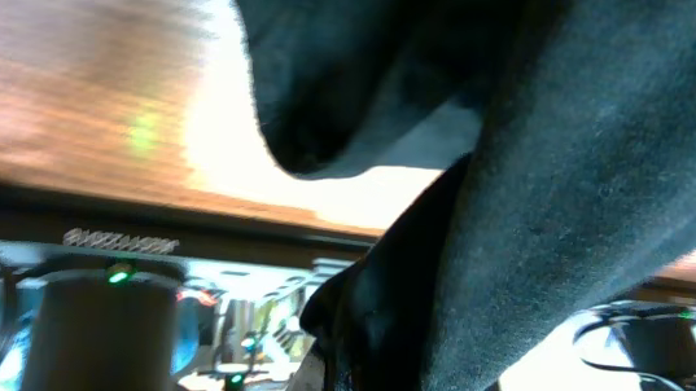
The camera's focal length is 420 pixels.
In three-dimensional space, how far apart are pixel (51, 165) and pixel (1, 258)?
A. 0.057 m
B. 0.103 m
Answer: A.
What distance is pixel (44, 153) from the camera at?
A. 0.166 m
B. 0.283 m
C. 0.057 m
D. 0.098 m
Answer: A.
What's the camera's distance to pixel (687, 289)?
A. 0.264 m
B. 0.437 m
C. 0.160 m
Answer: B.
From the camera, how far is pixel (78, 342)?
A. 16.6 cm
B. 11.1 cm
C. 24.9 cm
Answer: A.
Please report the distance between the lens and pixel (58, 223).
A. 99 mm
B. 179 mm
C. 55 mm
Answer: B.
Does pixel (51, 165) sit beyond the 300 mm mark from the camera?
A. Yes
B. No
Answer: B.
